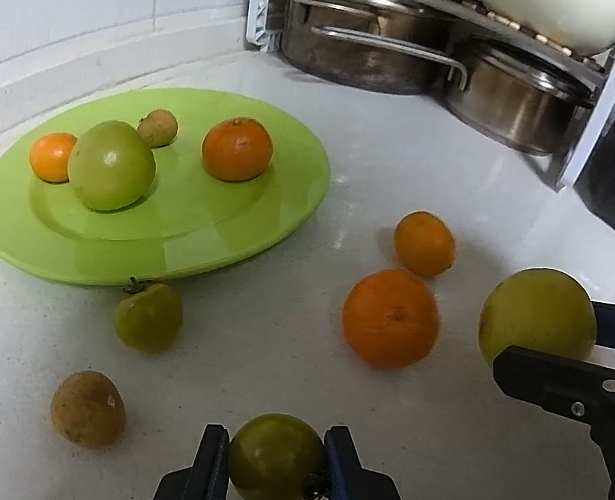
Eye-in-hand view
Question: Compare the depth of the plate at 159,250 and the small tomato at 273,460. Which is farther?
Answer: The plate

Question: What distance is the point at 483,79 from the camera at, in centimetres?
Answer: 39.0 cm

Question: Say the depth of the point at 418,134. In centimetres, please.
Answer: 37.7 cm

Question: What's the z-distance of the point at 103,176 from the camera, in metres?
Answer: 0.199 m

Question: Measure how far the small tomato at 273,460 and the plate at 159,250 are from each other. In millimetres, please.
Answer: 124 mm

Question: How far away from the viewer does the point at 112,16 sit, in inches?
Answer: 13.7 in

